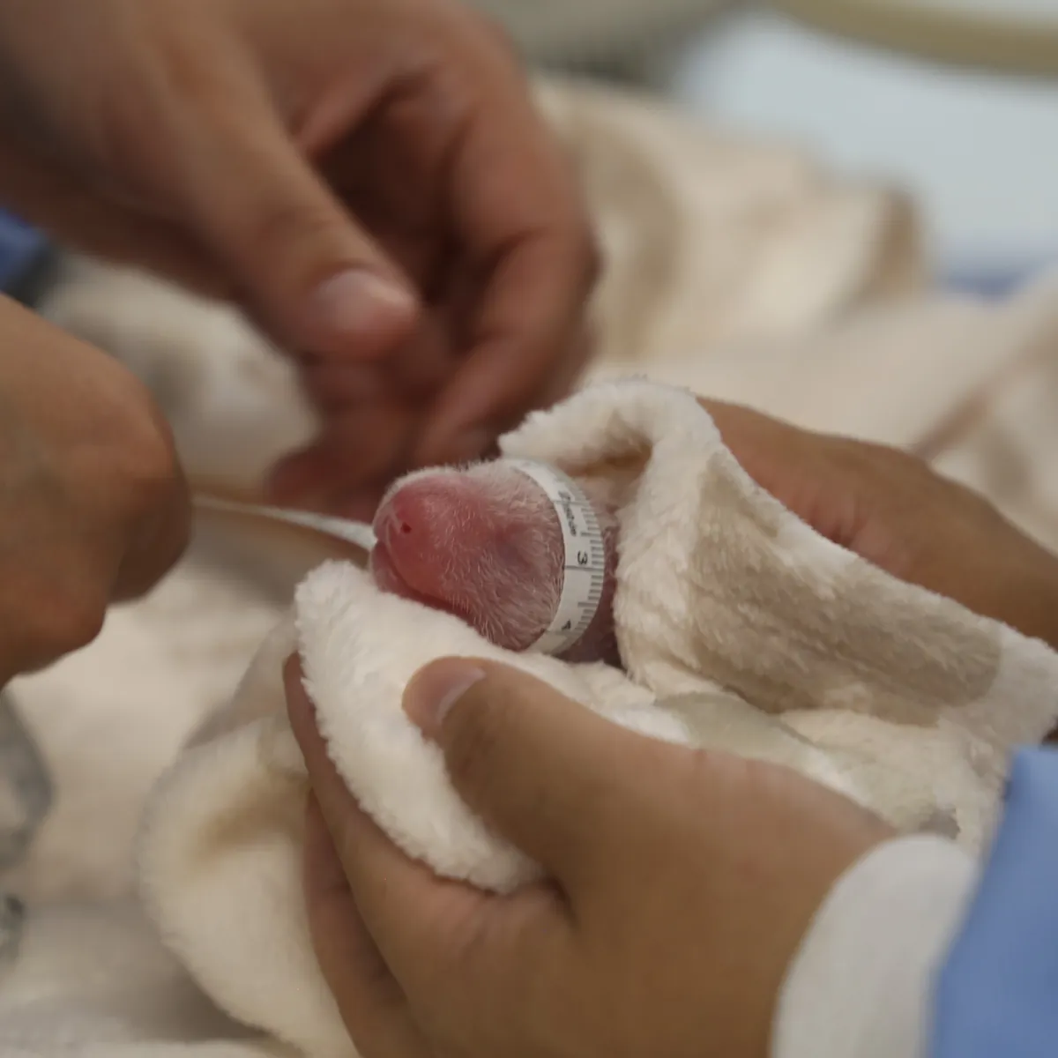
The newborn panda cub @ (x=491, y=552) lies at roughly 27 centimeters from the camera.
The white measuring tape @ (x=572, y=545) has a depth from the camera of 28 centimeters.
